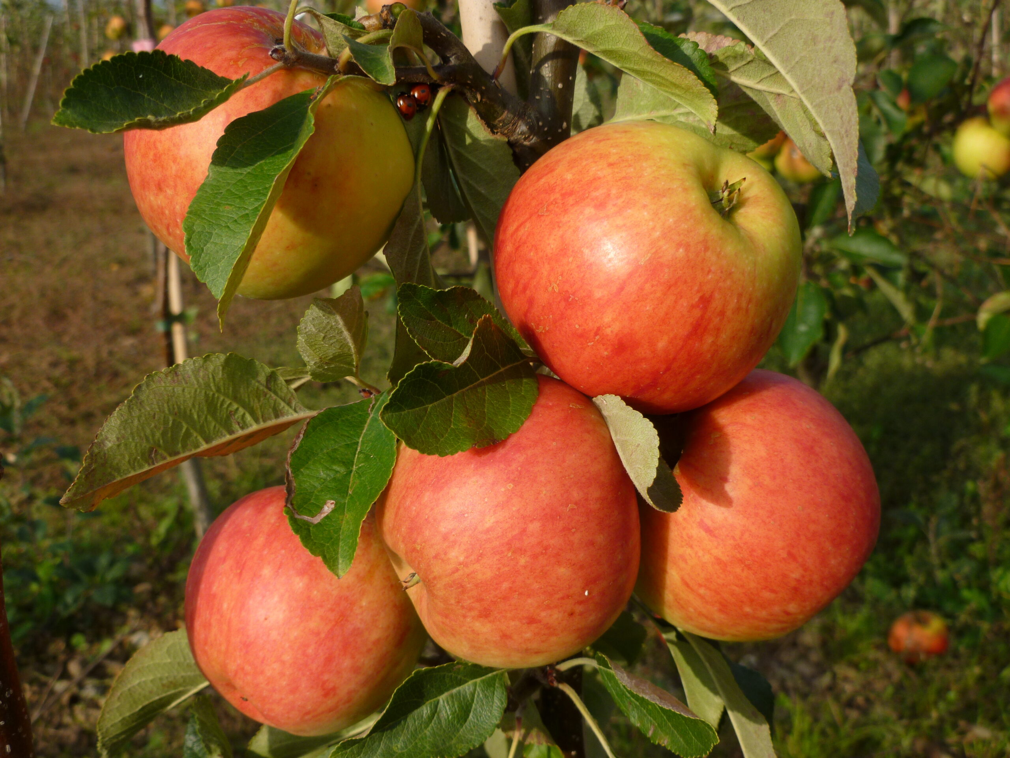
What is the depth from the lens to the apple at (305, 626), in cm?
34.7
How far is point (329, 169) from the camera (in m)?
0.278
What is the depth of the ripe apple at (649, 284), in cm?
30.0
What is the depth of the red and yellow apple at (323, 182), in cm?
31.4
